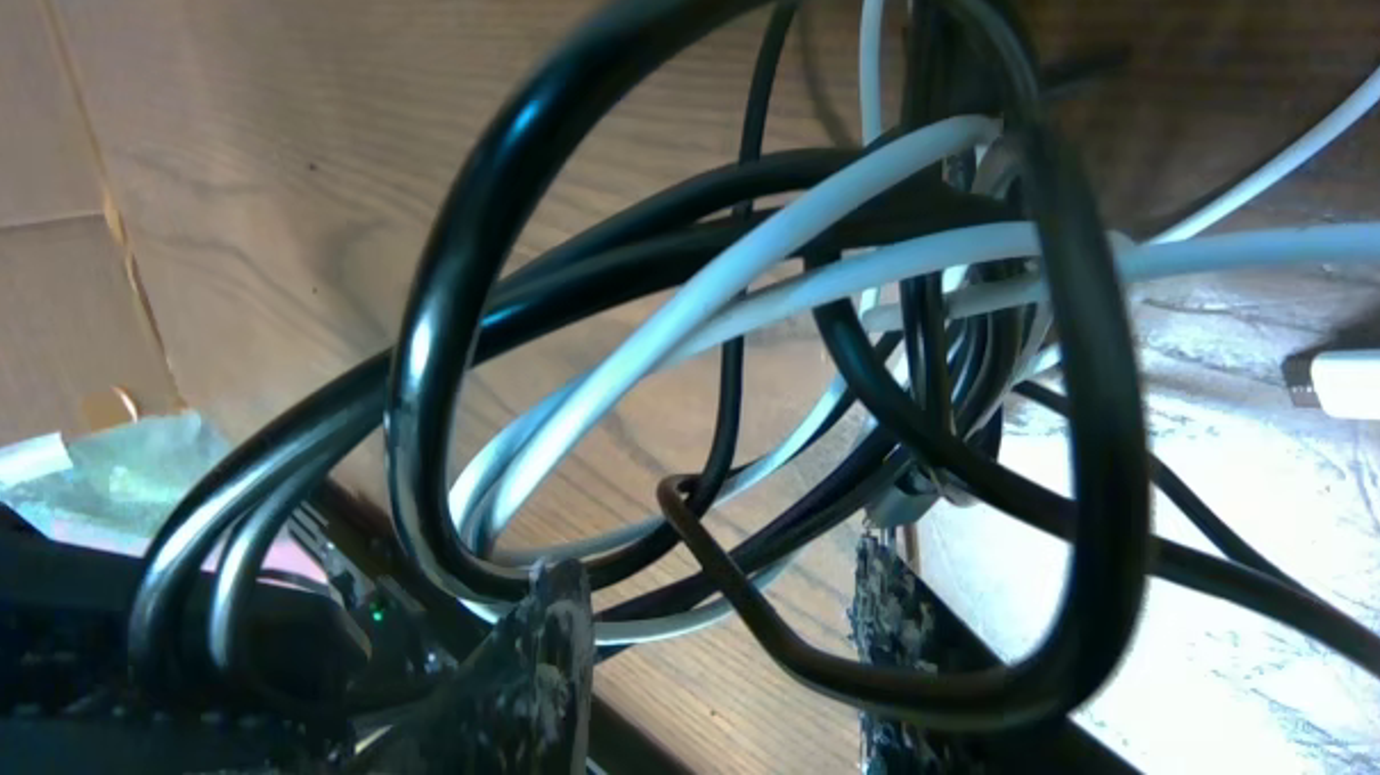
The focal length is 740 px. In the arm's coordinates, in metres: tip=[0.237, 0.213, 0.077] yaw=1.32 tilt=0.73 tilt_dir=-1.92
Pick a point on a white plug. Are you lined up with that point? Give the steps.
White plug: at (1362, 381)
Where the gripper would land if lowered vertically: (827, 538)
Error right in the picture ≈ 0.057 m
Error up in the picture ≈ 0.024 m
Picture right, in the arm's axes = (cos(yaw), sin(yaw)) = (cos(1.32), sin(1.32)) = (0.248, 0.969)
Picture up, in the arm's axes = (-sin(yaw), cos(yaw)) = (-0.969, 0.248)
Move = error right × picture right + error up × picture up = 0.057 × (0.248, 0.969) + 0.024 × (-0.969, 0.248) = (-0.009, 0.061) m
New position = tip + move = (0.237, 0.213) + (-0.009, 0.061) = (0.228, 0.274) m
Distance to move = √((-0.009)² + 0.061²) = 0.062 m
Lined up (within 0.02 m)? 0.062 ≥ 0.02, so no
